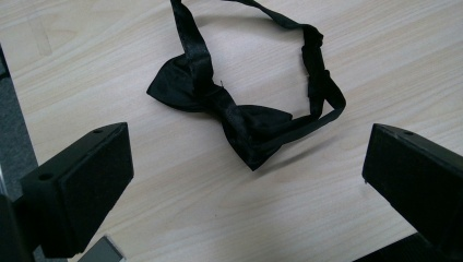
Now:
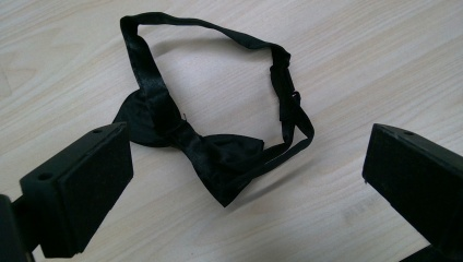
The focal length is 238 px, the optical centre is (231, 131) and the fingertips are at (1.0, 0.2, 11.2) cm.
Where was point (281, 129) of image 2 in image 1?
[309, 105]
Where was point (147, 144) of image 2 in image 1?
[182, 108]
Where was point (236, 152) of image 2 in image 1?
[266, 122]
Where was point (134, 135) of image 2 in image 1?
[170, 100]
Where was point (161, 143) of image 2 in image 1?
[196, 108]
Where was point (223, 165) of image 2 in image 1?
[255, 130]
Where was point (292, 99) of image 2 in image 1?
[323, 76]
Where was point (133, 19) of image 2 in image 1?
out of view
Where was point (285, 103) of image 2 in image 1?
[316, 78]
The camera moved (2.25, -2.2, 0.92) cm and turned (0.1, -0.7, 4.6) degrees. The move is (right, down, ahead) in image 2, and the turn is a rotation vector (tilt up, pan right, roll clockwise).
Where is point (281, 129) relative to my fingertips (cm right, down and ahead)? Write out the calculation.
Same point in image 1: (309, 105)
Lens distortion: small
Without the rotation = (309, 105) rotated by (-0.1, 0.7, -4.6) degrees = (310, 99)
Parallax in y = 99 − 129 = -30 px
Pixels from centre = 99 − 131 = -32 px
Depth = (focal length × move down − pixels from centre × move ahead) ÷ parallax = (238 × (-2.2) − (-32) × 0.92) ÷ (-30) = (-523.6 − (-29.44)) ÷ (-30) = -494.16 ÷ (-30) = 16.5 cm
Right of the camera = (x − centre x) × depth ÷ focal length = (281 − 231) × 16.5 ÷ 238 = 3.5 cm
Down from the camera = (y − centre y) × depth ÷ focal length = (129 − 131) × 16.5 ÷ 238 = -0.1 cm
From the fingertips = (right, down, depth) − fingertips = (3.5, -0.1, 16.5) − (1.0, 0.2, 11.2) = (2.5, -0.3, 5.3) cm
Is that point where the fingertips would close? no
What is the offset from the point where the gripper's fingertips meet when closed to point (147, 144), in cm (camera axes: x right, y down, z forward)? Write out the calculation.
Same point in image 1: (182, 108)
Lens distortion: small
Without the rotation = (182, 108) rotated by (-0.1, 0.7, -4.6) degrees = (183, 112)
Parallax in x = 183 − 147 = 36 px
Pixels from centre = 183 − 231 = -48 px
Depth = (focal length × move right − pixels from centre × move ahead) ÷ parallax = (238 × 2.25 − (-48) × 0.92) ÷ 36 = (535.5 − (-44.16)) ÷ 36 = 579.66 ÷ 36 = 16.1 cm
Right of the camera = (x − centre x) × depth ÷ focal length = (147 − 231) × 16.1 ÷ 238 = -5.7 cm
Down from the camera = (y − centre y) × depth ÷ focal length = (144 − 131) × 16.1 ÷ 238 = 0.9 cm
From the fingertips = (right, down, depth) − fingertips = (-5.7, 0.9, 16.1) − (1.0, 0.2, 11.2) = (-6.7, 0.7, 4.9) cm
Is that point where the fingertips would close? no
